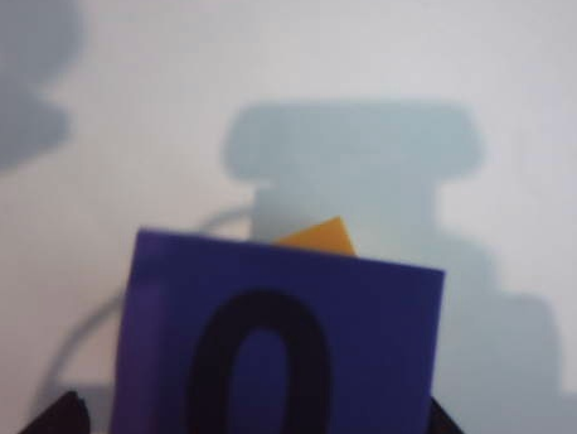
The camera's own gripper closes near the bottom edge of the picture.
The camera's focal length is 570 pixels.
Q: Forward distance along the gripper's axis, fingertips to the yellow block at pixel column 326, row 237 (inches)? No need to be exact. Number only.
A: 2
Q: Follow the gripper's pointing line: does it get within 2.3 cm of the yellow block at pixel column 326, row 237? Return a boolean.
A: true
